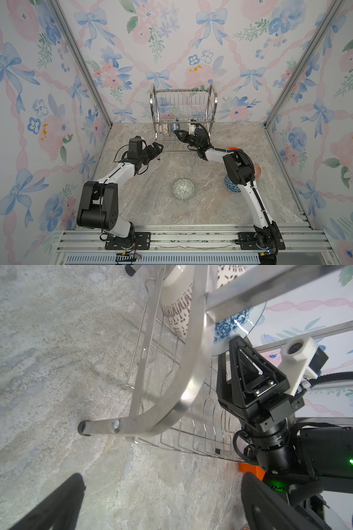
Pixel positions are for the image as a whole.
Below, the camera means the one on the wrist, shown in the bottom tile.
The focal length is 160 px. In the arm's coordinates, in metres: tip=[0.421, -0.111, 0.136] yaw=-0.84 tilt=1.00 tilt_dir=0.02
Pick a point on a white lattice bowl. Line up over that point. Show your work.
White lattice bowl: at (176, 310)
Going straight down, the gripper lands at: (84, 454)
Gap right in the image ≈ 0.052 m
Gap up in the image ≈ 0.147 m
Image right, in the arm's axes = (cos(yaw), sin(yaw)) = (cos(-0.84), sin(-0.84)) = (0.667, -0.745)
Image up, in the arm's axes = (-sin(yaw), cos(yaw)) = (0.745, 0.667)
Move = gap right × image right + gap up × image up = 0.052 × (0.667, -0.745) + 0.147 × (0.745, 0.667) = (0.144, 0.059) m
Target = tip + move = (0.421, -0.111) + (0.144, 0.059) = (0.565, -0.052) m
Length of the move = √(0.144² + 0.059²) = 0.156 m
Lined up already (within 0.02 m)? 0.156 ≥ 0.02, so no
